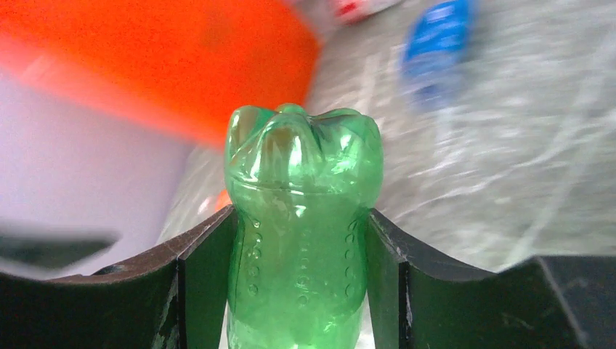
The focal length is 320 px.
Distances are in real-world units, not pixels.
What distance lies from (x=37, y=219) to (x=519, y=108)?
2.568ft

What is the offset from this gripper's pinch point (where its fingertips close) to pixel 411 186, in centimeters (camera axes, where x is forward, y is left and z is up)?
(20.5, -11.6, 0.4)

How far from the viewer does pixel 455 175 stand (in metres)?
0.33

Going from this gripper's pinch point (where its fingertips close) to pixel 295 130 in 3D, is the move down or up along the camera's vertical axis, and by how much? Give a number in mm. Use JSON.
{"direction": "up", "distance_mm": 35}

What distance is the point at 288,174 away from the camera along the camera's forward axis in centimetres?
12.4

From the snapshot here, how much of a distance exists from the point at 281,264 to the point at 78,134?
669mm

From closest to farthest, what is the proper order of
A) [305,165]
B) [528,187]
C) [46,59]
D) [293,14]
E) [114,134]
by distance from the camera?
[305,165]
[528,187]
[46,59]
[293,14]
[114,134]

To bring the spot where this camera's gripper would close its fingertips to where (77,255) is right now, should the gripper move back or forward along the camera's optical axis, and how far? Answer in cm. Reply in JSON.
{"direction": "forward", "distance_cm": 9.3}

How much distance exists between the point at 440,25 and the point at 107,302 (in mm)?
385

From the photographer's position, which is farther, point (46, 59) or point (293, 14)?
point (293, 14)

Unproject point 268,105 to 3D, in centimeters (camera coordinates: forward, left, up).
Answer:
(47.4, 6.8, 10.2)

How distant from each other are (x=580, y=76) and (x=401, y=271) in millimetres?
318

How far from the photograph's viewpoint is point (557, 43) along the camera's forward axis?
30.3cm

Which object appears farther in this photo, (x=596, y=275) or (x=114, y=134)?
(x=114, y=134)

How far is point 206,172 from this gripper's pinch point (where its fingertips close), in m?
0.57

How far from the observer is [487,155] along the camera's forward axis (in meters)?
0.31

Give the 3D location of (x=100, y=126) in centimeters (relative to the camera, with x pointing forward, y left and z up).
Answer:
(63.5, 43.4, 9.5)

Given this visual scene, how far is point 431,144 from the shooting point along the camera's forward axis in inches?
13.99

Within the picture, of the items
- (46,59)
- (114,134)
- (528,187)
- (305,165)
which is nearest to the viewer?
(305,165)

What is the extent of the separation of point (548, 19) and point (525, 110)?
0.329 ft

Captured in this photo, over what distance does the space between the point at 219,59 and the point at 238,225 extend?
1.087ft

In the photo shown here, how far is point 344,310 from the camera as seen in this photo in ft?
0.42

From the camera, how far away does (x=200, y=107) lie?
399 millimetres

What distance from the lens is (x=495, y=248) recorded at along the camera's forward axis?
281 millimetres

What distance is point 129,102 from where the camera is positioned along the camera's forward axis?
385 mm

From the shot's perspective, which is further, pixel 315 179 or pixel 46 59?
pixel 46 59

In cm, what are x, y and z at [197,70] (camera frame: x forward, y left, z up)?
(38.8, 14.4, 12.7)
